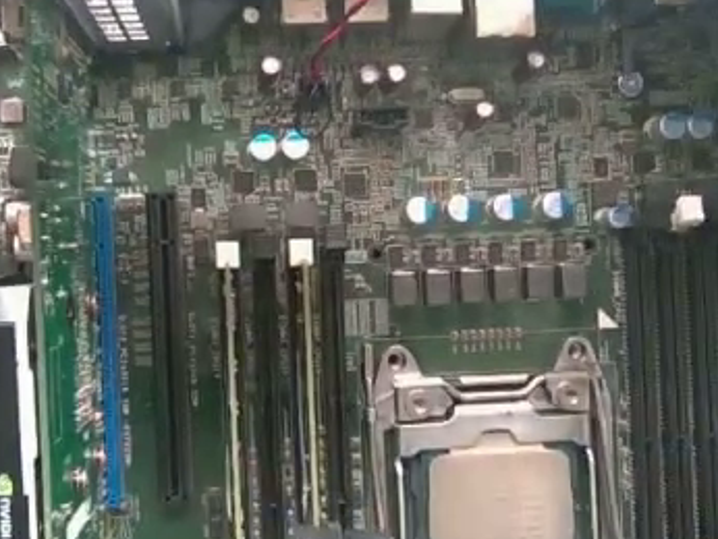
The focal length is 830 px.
> What depth does the camera see the motherboard at <461, 156> at in cm?
About 25.5 cm
> What's the distance to pixel <175, 434> from the camera position in cm?
About 24.1 cm
> How far is pixel <553, 494> from me, looking through this camera in cm?
About 25.2 cm
> Along the viewing direction, how far away is pixel <283, 316> in cm?
About 24.4 cm
> What's the depth of pixel <368, 75> in this frame in cm?
About 23.9 cm
